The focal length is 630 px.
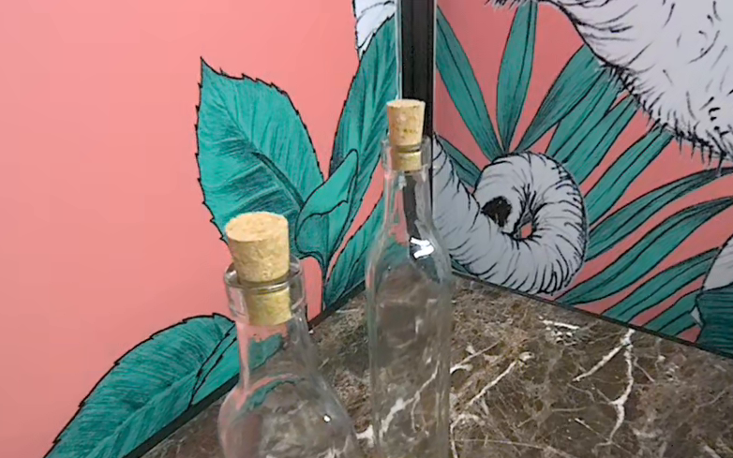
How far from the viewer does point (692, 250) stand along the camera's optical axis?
2.190ft

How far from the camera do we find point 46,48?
18.56 inches

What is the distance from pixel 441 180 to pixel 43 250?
49.9 centimetres

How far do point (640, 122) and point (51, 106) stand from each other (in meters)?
0.543

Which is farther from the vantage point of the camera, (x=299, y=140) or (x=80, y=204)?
(x=299, y=140)

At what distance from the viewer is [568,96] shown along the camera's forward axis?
70.5cm

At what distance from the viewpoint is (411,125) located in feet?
1.212

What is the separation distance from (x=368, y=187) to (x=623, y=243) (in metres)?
0.313

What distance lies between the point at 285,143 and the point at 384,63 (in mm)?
181

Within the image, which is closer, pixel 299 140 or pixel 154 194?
pixel 154 194

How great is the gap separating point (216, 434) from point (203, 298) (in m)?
0.127

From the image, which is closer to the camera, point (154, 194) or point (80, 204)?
point (80, 204)

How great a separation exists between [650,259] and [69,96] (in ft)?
1.928

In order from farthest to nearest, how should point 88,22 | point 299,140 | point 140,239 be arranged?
point 299,140 → point 140,239 → point 88,22

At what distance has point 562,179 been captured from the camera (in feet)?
2.423

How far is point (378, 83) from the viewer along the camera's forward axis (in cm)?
77.8

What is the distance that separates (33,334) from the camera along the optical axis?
1.594 feet

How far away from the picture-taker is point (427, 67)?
31.21 inches

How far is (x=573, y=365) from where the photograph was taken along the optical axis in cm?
60.0

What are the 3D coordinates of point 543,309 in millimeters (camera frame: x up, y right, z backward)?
(-87, 203, -696)

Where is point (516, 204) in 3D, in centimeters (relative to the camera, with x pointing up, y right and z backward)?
(2.6, 19.2, -78.8)

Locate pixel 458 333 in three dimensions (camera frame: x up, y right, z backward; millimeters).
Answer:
(-107, 101, -660)

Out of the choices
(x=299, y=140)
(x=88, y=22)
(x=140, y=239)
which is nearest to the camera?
(x=88, y=22)
